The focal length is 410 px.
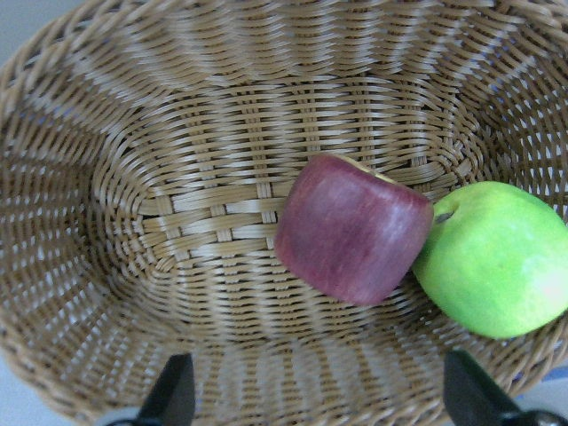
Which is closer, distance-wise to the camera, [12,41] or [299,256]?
[299,256]

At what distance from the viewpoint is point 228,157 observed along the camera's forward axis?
0.25m

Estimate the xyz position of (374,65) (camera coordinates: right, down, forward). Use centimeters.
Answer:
(5.3, -8.9, 24.8)

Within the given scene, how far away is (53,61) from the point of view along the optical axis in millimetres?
186

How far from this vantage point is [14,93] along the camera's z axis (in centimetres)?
18.5

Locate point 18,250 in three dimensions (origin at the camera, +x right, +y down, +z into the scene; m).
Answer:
(-0.140, 0.020, 0.216)

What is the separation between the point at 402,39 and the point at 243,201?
13.1 centimetres

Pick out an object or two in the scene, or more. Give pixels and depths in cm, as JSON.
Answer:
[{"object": "wicker basket", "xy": [169, 134], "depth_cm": 24.8}, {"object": "dark maroon apple", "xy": [352, 229], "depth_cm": 19.4}, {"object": "yellow-green apple", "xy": [497, 261], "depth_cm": 20.5}]

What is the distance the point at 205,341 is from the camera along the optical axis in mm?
272

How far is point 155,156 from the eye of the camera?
0.824 ft

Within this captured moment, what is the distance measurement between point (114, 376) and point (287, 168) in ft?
0.52

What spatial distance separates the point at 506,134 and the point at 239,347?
220 millimetres

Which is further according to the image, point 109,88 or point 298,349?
point 298,349

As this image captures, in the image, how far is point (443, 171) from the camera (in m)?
0.27

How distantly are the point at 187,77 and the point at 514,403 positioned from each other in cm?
21.3

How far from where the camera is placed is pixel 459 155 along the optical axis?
0.874 feet

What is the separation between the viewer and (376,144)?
25.9cm
